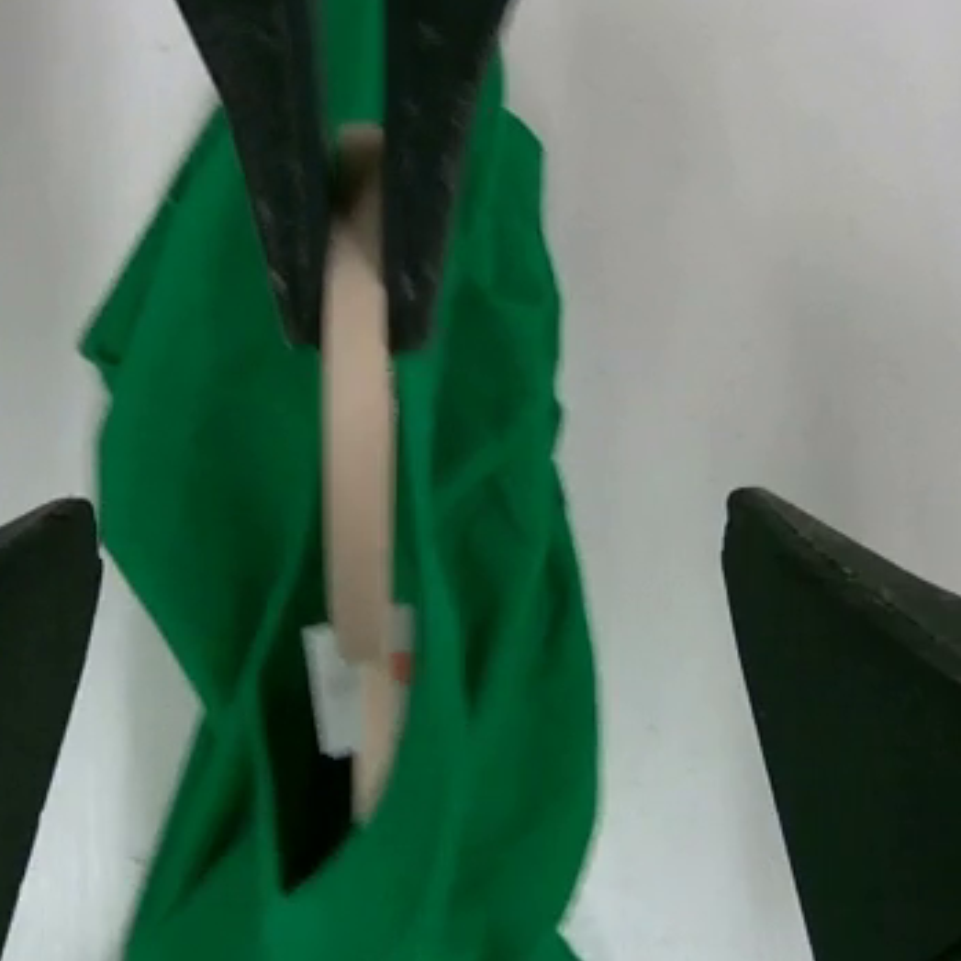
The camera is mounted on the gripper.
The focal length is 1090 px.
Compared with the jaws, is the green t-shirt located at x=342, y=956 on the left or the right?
left
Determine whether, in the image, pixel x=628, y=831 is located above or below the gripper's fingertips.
below
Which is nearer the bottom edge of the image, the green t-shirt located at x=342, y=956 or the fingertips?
the green t-shirt located at x=342, y=956
